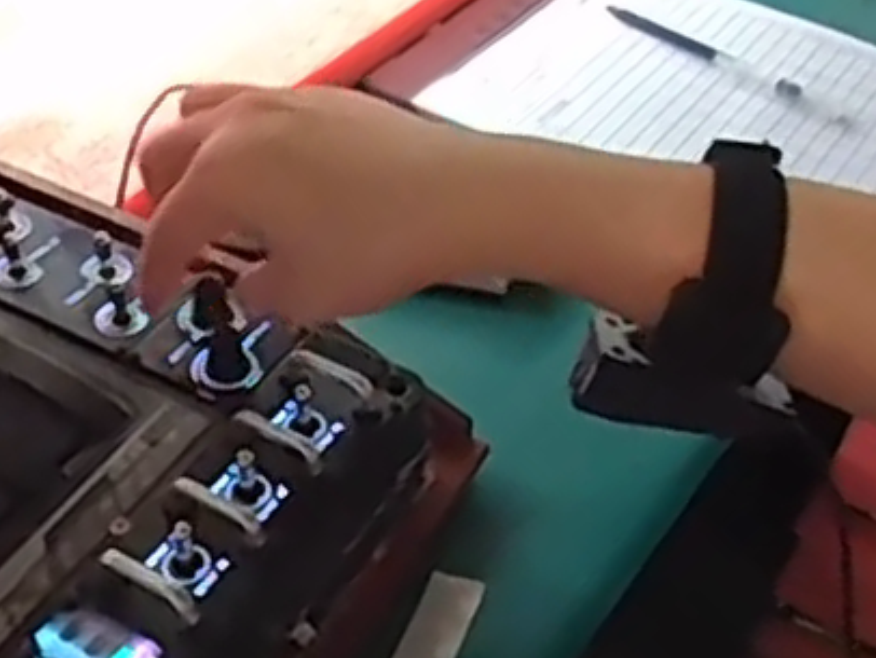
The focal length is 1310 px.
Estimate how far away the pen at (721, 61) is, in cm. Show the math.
Edge pixels: (606, 8), (851, 121)
Actual span parallel to the image plane ≈ 15.3 cm
Span in the image = √((851 − 606)² + (121 − 8)²) = 270 px
Distance from the camera = focal length × actual span ÷ span in the image = 1310 × 15.3 ÷ 270 = 74.2 cm
